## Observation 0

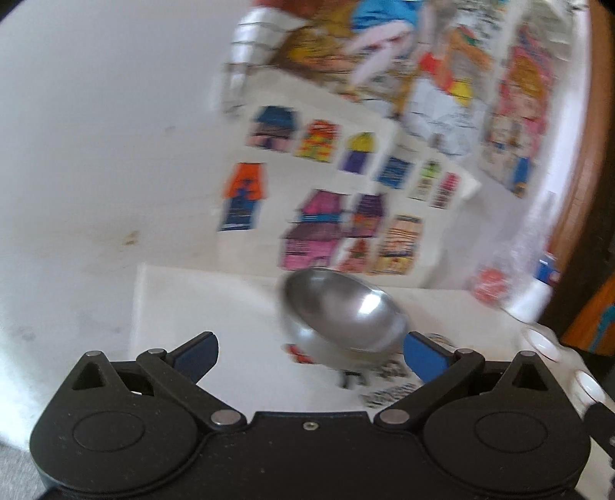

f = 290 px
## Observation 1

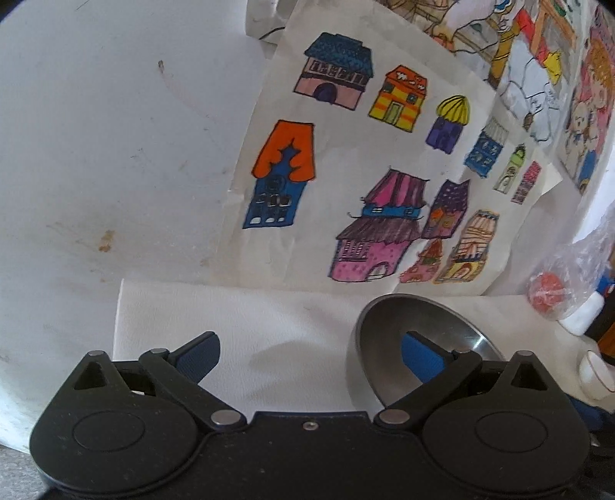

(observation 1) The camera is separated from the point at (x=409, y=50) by 15.3 centimetres.
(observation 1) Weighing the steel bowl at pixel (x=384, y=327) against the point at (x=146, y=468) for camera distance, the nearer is the point at (x=146, y=468).
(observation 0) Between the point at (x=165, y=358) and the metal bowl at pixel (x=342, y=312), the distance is 21.6 centimetres.
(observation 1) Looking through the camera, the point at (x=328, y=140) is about 18.1 centimetres away.
